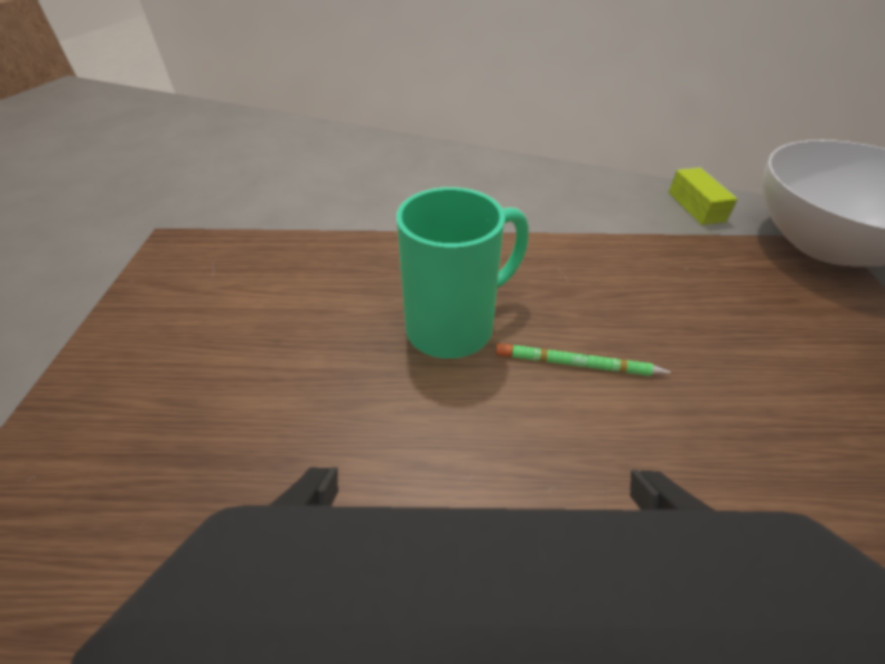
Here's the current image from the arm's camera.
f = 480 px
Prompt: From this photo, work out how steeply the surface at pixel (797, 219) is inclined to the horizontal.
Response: 70 degrees

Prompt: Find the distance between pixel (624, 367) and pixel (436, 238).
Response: 16.1 cm

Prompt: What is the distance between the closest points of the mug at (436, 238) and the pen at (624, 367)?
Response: 0.9 cm

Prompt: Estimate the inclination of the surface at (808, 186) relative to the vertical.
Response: 41 degrees

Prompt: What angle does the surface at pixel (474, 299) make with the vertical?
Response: 0 degrees

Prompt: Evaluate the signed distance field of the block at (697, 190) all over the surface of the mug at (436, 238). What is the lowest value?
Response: 21.4 cm

